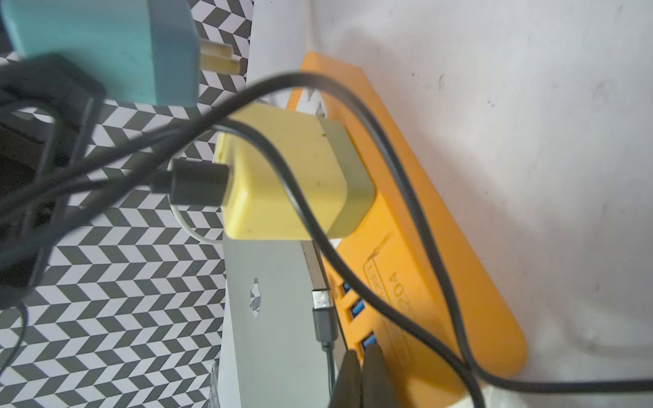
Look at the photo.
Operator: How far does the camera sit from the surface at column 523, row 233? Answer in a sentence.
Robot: The depth of the surface at column 523, row 233 is 8.3 centimeters.
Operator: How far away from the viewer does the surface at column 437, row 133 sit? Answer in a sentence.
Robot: The photo places the surface at column 437, row 133 at a depth of 10.7 centimeters.
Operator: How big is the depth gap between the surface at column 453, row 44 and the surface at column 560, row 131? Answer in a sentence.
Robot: The depth of the surface at column 453, row 44 exceeds that of the surface at column 560, row 131 by 2.7 centimeters.
